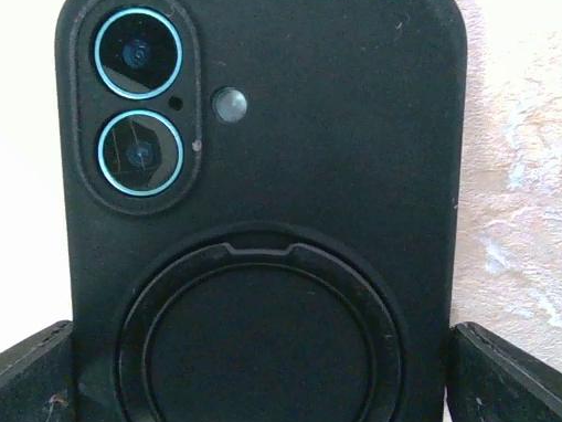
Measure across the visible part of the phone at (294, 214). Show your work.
Physical size ≈ 7.4 cm
Edges: (66, 214), (456, 214)
Apparent size = 456 - 66 = 390 px
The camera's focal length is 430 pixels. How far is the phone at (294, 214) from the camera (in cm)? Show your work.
Distance from the camera = focal length × physical size / apparent size = 430 × 7.4 / 390 = 8.2 cm
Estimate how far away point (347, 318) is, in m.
0.084
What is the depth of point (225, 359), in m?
0.086
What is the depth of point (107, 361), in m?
0.086
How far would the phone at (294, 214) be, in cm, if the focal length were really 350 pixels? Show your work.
Distance from the camera = focal length × physical size / apparent size = 350 × 7.4 / 390 = 6.6 cm
